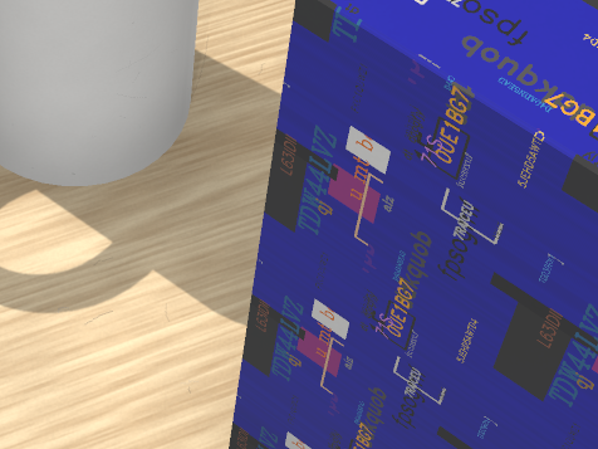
**Question:** From pixel [298, 123], how far is the mug at [50, 43] in m? Format: JSON
**Answer:** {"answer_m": 0.130}

**Question:** The mug at [50, 43]: less than 0.23 m from camera? Format: JSON
**Answer:** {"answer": false}

**Question:** How far apart are pixel [273, 54] and pixel [504, 335] in real space, point to point in m? Format: JSON
**Answer:** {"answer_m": 0.210}

**Question:** Pixel [264, 388] — depth in m? Format: JSON
**Answer:** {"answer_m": 0.410}

**Question:** Which one is closer to the lens, pixel [303, 429] or pixel [570, 404], in this image? Format: JSON
**Answer:** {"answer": "pixel [570, 404]"}

**Question:** Find the depth of pixel [298, 123]. I need it in m. Format: JSON
**Answer:** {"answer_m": 0.329}

